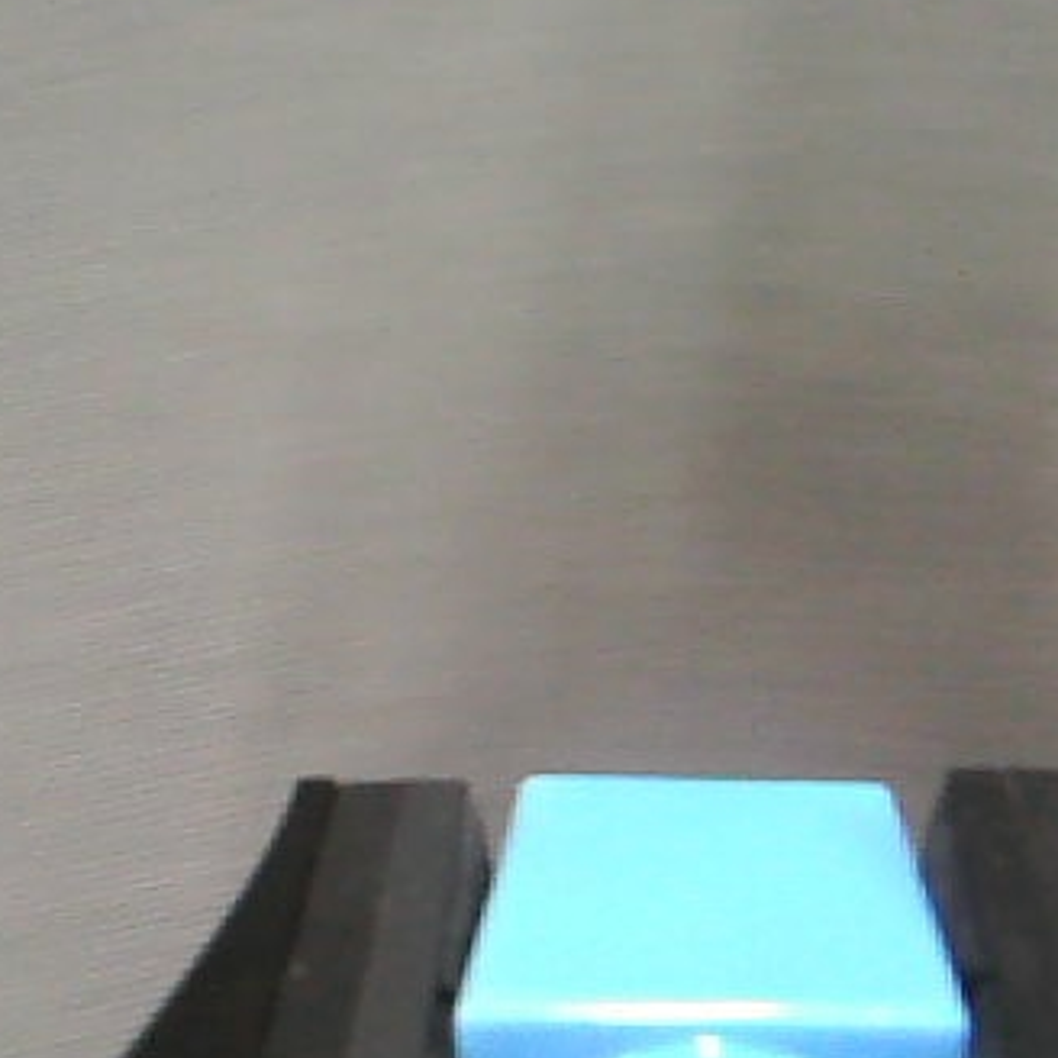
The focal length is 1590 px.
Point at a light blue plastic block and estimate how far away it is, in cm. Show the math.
Location: (711, 1014)
Endpoints: (459, 1010), (965, 1041)
Apparent span = √((965 − 459)² + (1041 − 1010)²) = 507 px
Actual span ≈ 2.8 cm
Depth = focal length × actual span / apparent span = 1590 × 2.8 / 507 = 8.8 cm
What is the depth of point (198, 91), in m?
0.26
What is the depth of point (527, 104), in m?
0.26
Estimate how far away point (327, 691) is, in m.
0.24
